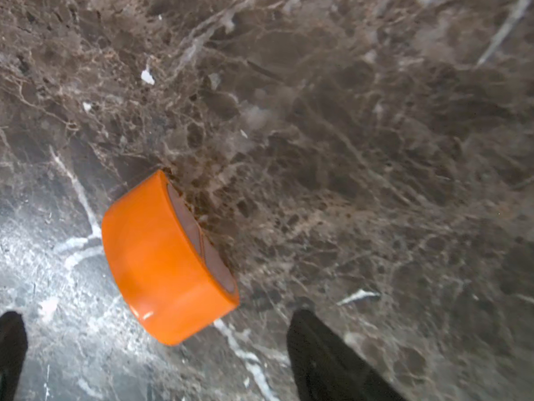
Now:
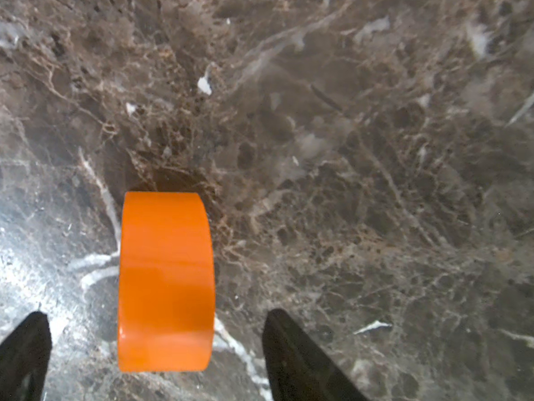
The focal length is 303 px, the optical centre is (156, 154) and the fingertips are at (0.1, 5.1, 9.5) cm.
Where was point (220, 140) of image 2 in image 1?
[169, 123]
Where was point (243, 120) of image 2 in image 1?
[187, 103]
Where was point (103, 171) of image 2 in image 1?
[71, 163]
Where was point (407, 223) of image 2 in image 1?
[376, 185]
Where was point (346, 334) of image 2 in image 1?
[329, 305]
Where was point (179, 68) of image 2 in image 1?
[123, 66]
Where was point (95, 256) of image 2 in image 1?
[75, 239]
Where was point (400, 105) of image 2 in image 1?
[344, 65]
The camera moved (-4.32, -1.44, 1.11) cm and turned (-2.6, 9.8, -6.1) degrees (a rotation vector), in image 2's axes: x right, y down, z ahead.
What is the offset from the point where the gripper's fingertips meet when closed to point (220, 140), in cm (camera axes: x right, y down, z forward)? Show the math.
Same point in image 1: (169, 123)
Lens distortion: small
Without the rotation = (169, 123) rotated by (2.6, -9.8, 6.1) degrees = (121, 108)
Disparity in x = 121 − 220 = -99 px
Pixels from centre = 121 − 156 = -35 px
Depth = (focal length × move right − pixels from centre × move ahead) ÷ disparity = (303 × (-4.32) − (-35) × 1.11) ÷ (-99) = (-1308.96 − (-38.85)) ÷ (-99) = -1270.11 ÷ (-99) = 12.8 cm
Right of the camera = (x − centre x) × depth ÷ focal length = (220 − 156) × 12.8 ÷ 303 = 2.7 cm
Down from the camera = (y − centre y) × depth ÷ focal length = (140 − 154) × 12.8 ÷ 303 = -0.6 cm
Offset = (right, down, depth) − fingertips = (2.7, -0.6, 12.8) − (0.1, 5.1, 9.5) = (2.6, -5.7, 3.3) cm
Would closing now pinch that exact spot? no
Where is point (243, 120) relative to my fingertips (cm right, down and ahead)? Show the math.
Same point in image 1: (187, 103)
Lens distortion: small
Without the rotation = (187, 103) rotated by (2.6, -9.8, 6.1) degrees = (141, 90)
Disparity in x = 141 − 243 = -102 px
Pixels from centre = 141 − 156 = -15 px
Depth = (focal length × move right − pixels from centre × move ahead) ÷ disparity = (303 × (-4.32) − (-15) × 1.11) ÷ (-102) = (-1308.96 − (-16.65)) ÷ (-102) = -1292.31 ÷ (-102) = 12.7 cm
Right of the camera = (x − centre x) × depth ÷ focal length = (243 − 156) × 12.7 ÷ 303 = 3.6 cm
Down from the camera = (y − centre y) × depth ÷ focal length = (120 − 154) × 12.7 ÷ 303 = -1.4 cm
Offset = (right, down, depth) − fingertips = (3.6, -1.4, 12.7) − (0.1, 5.1, 9.5) = (3.5, -6.5, 3.2) cm
Would closing now pinch that exact spot? no
